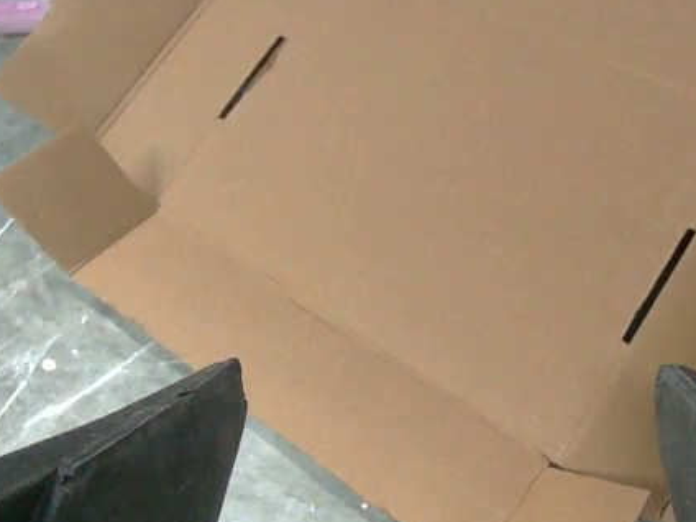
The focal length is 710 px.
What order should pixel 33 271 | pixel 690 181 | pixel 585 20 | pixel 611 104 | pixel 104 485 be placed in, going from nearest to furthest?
pixel 104 485 → pixel 690 181 → pixel 611 104 → pixel 585 20 → pixel 33 271

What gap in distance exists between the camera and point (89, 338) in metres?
0.400

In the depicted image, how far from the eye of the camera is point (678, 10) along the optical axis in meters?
0.339

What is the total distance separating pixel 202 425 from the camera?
13.2 cm

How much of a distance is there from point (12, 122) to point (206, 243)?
0.544 ft

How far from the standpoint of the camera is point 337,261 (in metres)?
0.370

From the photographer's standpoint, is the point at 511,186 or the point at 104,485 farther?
the point at 511,186

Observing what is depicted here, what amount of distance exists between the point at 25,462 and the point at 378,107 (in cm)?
32.2

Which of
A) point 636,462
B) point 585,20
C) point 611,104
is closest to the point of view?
point 636,462

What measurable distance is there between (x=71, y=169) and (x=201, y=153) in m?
0.066

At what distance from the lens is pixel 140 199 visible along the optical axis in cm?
41.5

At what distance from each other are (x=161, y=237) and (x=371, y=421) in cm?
16.4

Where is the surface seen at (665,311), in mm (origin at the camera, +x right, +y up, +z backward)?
(137, -21, -290)

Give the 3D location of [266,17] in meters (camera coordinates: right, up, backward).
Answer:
(-0.046, 0.145, -0.447)

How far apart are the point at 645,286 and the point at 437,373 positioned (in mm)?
102

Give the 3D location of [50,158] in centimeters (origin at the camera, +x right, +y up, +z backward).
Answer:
(-14.6, 5.1, -39.0)

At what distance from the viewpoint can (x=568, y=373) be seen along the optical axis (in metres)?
0.298

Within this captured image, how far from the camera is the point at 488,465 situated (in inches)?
11.55

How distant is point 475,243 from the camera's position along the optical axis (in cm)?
34.1

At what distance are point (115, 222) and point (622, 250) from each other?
0.876 ft

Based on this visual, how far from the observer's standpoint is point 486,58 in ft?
1.255

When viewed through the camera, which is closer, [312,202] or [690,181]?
[690,181]

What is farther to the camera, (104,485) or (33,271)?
(33,271)
